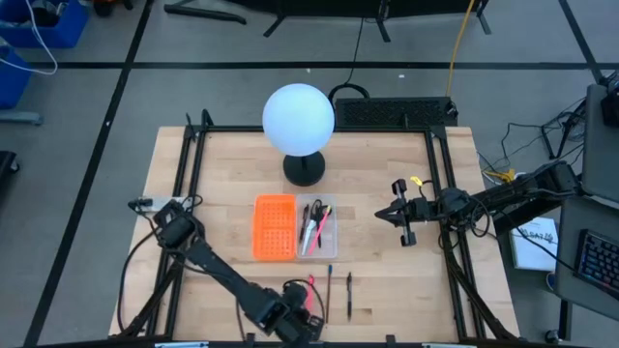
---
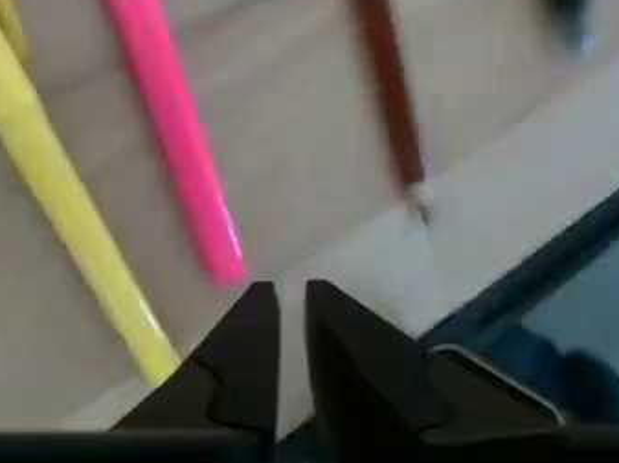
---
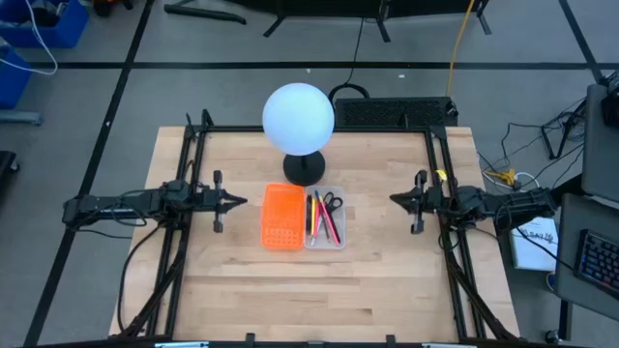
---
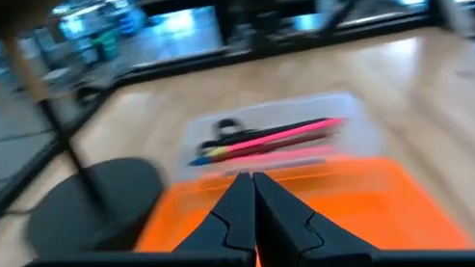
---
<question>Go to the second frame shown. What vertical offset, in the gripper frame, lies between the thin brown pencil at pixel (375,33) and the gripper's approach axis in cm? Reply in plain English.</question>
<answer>A correction of 4 cm up.</answer>
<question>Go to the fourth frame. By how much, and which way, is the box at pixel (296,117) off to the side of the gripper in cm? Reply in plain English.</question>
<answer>Maybe 8 cm to the right.</answer>
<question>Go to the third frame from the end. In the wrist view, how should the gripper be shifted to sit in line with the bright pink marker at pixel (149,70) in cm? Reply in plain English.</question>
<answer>Shift 3 cm to the left and 4 cm up.</answer>
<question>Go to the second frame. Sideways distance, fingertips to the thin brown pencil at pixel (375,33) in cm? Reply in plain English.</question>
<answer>3 cm to the right.</answer>
